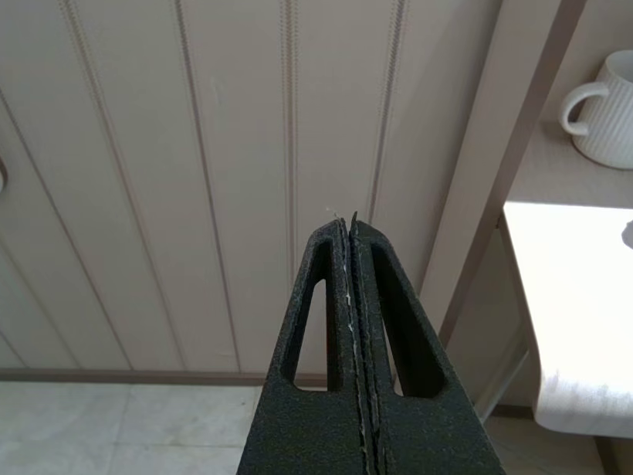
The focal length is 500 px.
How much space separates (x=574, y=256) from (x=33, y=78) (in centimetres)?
63.5

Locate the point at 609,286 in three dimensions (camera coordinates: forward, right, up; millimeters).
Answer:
(436, 250, -42)

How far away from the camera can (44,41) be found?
0.579m

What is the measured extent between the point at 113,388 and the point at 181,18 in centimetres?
84.2

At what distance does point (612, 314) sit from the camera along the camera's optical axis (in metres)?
0.415

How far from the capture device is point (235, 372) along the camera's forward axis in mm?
1081

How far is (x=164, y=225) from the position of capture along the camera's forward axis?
0.780 meters

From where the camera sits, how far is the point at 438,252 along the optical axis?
719 millimetres

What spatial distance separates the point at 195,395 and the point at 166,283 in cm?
33.7

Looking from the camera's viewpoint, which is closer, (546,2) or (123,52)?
(546,2)

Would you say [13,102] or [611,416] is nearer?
[611,416]

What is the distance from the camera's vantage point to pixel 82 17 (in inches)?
22.00

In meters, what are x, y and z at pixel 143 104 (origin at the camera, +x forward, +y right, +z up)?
(0.635, -0.218, 0.168)

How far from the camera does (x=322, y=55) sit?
58.7cm

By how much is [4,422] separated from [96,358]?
252 millimetres

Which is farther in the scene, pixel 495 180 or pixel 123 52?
pixel 123 52

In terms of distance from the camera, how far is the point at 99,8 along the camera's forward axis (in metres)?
0.553

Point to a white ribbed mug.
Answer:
[630, 110]
